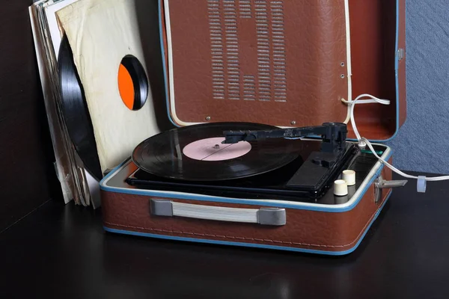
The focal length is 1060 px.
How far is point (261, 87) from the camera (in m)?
1.68
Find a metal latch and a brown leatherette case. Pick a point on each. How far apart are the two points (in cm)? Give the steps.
Metal latch: at (385, 186), depth ≈ 152.4 cm
Brown leatherette case: at (247, 233), depth ≈ 145.1 cm
Gap across the image ≈ 20.8 cm
Depth gap = 152.4 - 145.1 = 7.3 cm
Straight-line distance = sqrt(gap across the image^2 + depth gap^2) = sqrt(20.8^2 + 7.3^2) = 22.0 cm
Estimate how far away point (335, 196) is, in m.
1.43
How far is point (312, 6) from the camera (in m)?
1.59
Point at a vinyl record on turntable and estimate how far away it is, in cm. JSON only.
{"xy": [212, 154], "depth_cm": 153.8}
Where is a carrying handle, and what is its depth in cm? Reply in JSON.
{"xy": [218, 212], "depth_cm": 144.6}
